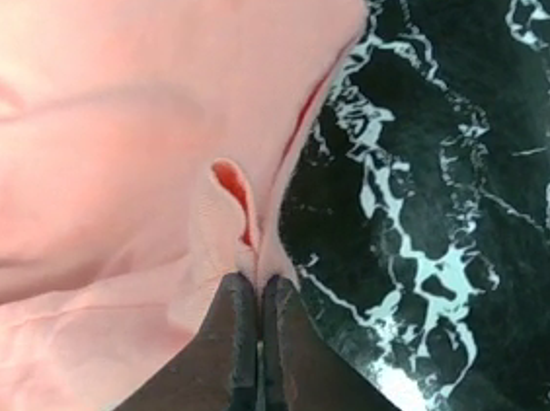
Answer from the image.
the point at 359,191 depth	37.5 centimeters
direct distance the point at 490,143–the point at 275,374	29.5 centimeters
the point at 143,408 z-depth	8.6 centimeters
